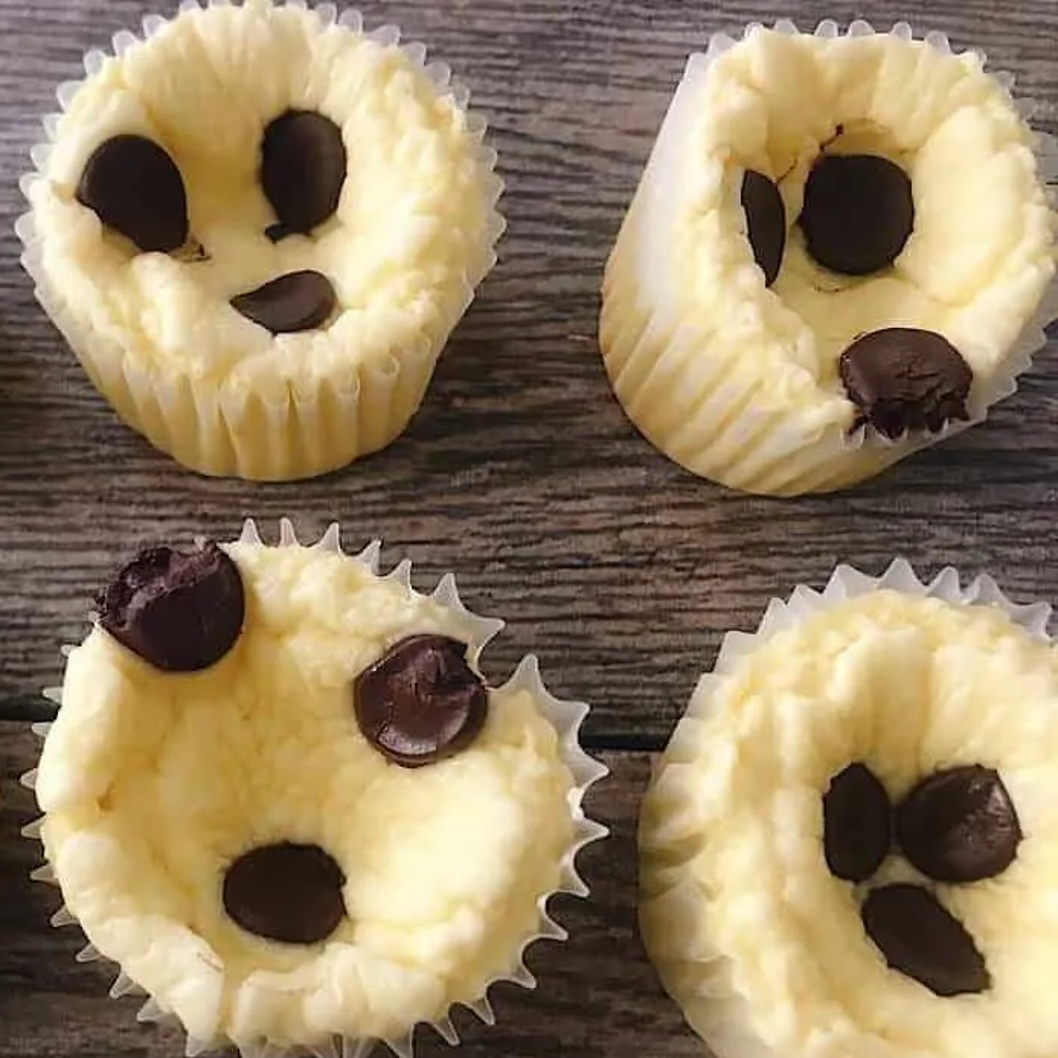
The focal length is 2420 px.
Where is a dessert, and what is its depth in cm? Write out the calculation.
Location: (304, 798)
Edges: (70, 657), (561, 933)
Span in the image = sqrt((561 - 70)**2 + (933 - 657)**2) = 563 px
True span ~ 6.4 cm
Depth = focal length * true span / span in the image = 2420 * 6.4 / 563 = 27.5 cm
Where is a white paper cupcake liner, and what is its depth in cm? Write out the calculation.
Location: (541, 921)
Edges: (205, 1052), (537, 663)
Span in the image = sqrt((537 - 205)**2 + (1052 - 663)**2) = 511 px
True span ~ 5.8 cm
Depth = focal length * true span / span in the image = 2420 * 5.8 / 511 = 27.5 cm
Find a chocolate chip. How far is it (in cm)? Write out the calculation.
Location: (176, 607)
Edges: (99, 615), (243, 599)
Span in the image = sqrt((243 - 99)**2 + (615 - 599)**2) = 145 px
True span ~ 1.6 cm
Depth = focal length * true span / span in the image = 2420 * 1.6 / 145 = 26.7 cm
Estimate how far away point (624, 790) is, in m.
0.300
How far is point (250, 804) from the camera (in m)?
0.283
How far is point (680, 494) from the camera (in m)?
0.312
